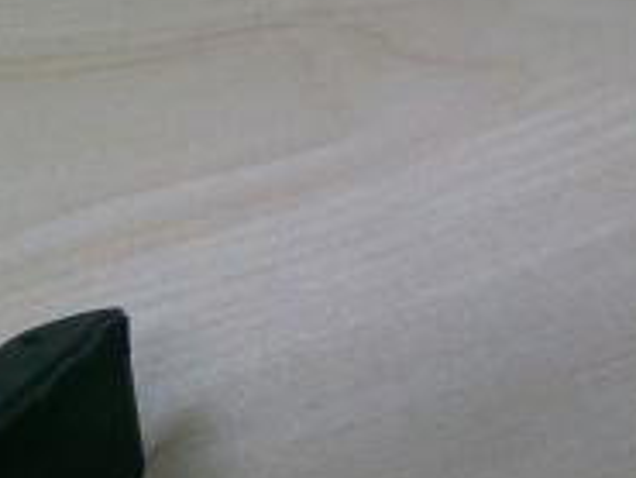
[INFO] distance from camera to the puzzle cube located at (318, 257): no puzzle cube in this image
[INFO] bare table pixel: (417, 149)
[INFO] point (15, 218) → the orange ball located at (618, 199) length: orange ball not visible
